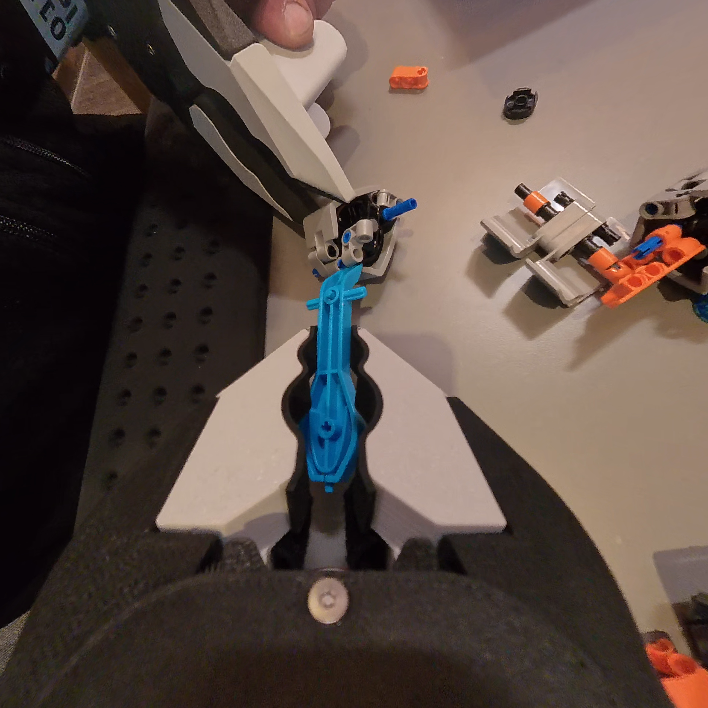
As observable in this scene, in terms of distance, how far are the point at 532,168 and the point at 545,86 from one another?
53 mm

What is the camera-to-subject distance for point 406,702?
4.0cm

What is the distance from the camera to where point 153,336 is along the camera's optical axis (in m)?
0.186

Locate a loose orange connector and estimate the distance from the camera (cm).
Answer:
(408, 77), 21.4 cm

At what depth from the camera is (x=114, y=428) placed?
175mm

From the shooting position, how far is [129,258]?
207mm

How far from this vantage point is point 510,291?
171mm

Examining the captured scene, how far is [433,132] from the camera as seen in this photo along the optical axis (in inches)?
8.18

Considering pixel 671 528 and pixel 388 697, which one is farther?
pixel 671 528

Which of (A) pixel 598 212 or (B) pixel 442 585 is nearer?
(B) pixel 442 585

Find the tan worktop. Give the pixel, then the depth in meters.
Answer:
(499, 396), 0.158 meters

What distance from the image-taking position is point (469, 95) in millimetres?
209

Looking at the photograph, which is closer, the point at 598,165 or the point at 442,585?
the point at 442,585

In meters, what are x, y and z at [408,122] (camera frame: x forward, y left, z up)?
(0.214, -0.031, 0.139)

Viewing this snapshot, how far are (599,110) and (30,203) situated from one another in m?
0.291

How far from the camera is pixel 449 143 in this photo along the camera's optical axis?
203 mm

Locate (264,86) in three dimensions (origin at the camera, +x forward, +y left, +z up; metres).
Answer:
(0.131, 0.035, 0.101)

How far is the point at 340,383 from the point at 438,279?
8.5 centimetres

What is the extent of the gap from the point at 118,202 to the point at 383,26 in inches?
8.41
